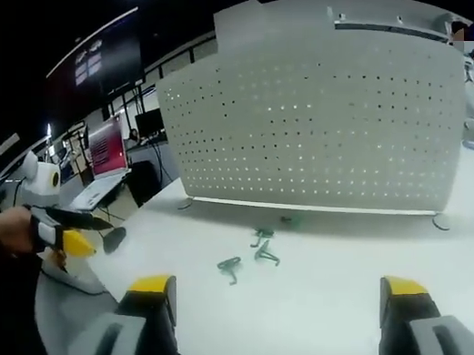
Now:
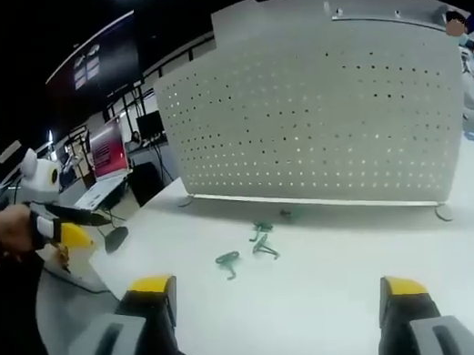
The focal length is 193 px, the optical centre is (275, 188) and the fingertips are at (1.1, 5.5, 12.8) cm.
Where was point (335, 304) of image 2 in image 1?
[335, 310]
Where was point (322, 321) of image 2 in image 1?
[322, 327]
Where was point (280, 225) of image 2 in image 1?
[281, 231]
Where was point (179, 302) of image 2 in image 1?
[179, 303]
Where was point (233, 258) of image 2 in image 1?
[234, 263]
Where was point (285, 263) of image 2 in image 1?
[285, 269]
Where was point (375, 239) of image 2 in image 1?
[374, 247]
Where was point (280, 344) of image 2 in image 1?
[281, 348]
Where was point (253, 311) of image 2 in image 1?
[255, 316]
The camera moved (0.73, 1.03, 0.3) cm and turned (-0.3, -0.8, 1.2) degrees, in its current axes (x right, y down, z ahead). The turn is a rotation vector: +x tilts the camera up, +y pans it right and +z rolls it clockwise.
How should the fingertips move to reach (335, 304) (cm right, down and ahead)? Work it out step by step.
Same point in image 1: (335, 310)
Lens distortion: too large to triangulate
Depth by eye ≈ 21.6 cm
Right of the camera ≈ 8.1 cm
Down from the camera ≈ 15.6 cm
From the fingertips = (right, down, depth) - fingertips = (8.1, 15.6, 21.6) - (1.1, 5.5, 12.8) = (7.0, 10.1, 8.8) cm
Would the fingertips close on that exact spot? no
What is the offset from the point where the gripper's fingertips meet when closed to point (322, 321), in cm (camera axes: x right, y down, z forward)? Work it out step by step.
Same point in image 1: (322, 327)
Lens distortion: too large to triangulate
Depth by eye ≈ 19.8 cm
Right of the camera ≈ 6.1 cm
Down from the camera ≈ 17.0 cm
From the fingertips = (right, down, depth) - fingertips = (6.1, 17.0, 19.8) - (1.1, 5.5, 12.8) = (5.0, 11.5, 7.0) cm
Would the fingertips close on that exact spot? no
